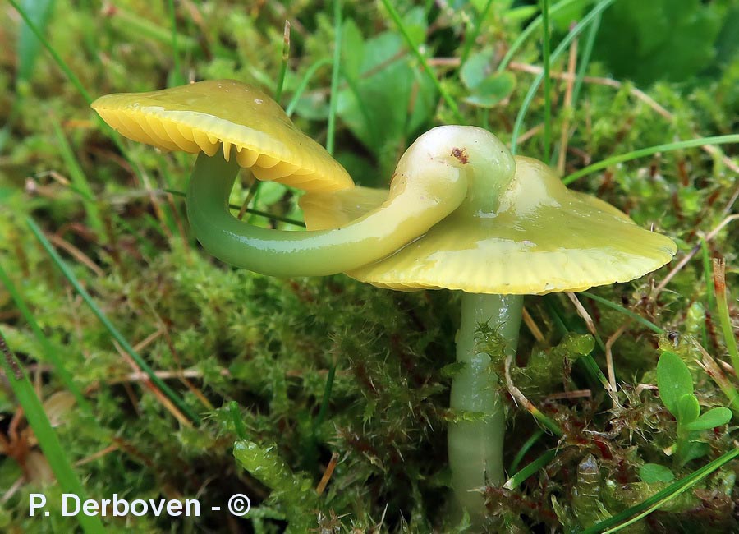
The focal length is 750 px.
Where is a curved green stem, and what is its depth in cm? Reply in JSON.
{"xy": [320, 245], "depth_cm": 5.6}
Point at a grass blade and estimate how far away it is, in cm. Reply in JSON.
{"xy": [108, 324], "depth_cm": 7.0}
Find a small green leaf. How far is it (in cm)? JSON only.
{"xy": [672, 380], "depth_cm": 5.6}
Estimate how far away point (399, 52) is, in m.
0.096
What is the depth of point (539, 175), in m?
0.060
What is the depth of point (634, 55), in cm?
9.4
